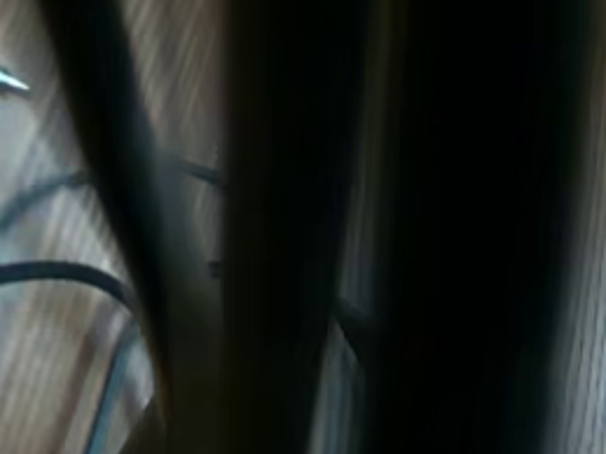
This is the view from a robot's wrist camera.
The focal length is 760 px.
Depth of the spot at pixel (x=113, y=363) from the viewer?
Maybe 24.4 centimeters.

Depth of the spot at pixel (x=256, y=127) from the viewer?
It's 27.1 centimeters away.

closer to camera: the spot at pixel (x=33, y=410) or the spot at pixel (x=265, y=36)?
The nearer one is the spot at pixel (x=33, y=410).

In this picture, how far from the camera is the spot at pixel (x=361, y=228)?
I'd estimate 28.2 centimeters.

depth of the spot at pixel (x=579, y=122)
Its depth is about 32.1 centimeters.

Compute the depth of the spot at pixel (x=382, y=127) in camera coordinates.
About 29.0 centimeters.

Estimate how far the spot at pixel (x=579, y=122) lies from the spot at pixel (x=382, y=127) in the physical scene.
About 8.8 centimeters.

